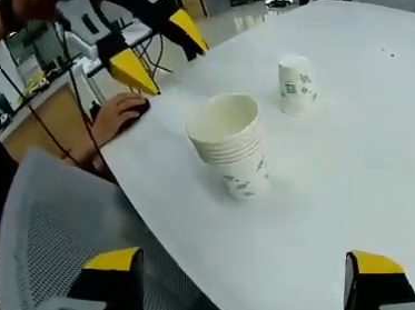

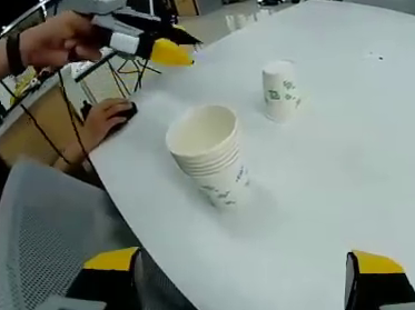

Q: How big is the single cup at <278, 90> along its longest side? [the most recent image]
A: 0.096 m.
